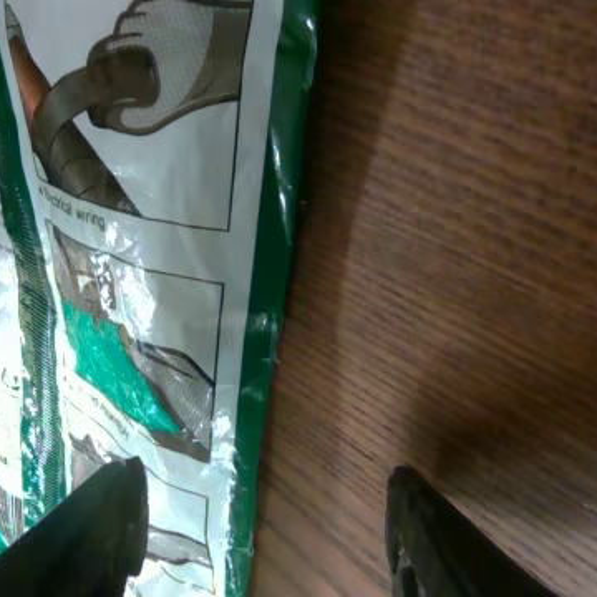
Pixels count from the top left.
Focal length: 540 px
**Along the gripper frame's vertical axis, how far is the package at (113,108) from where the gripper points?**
up 62 mm

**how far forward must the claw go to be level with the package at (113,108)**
26 mm

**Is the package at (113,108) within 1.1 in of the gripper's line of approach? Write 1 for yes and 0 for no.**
0

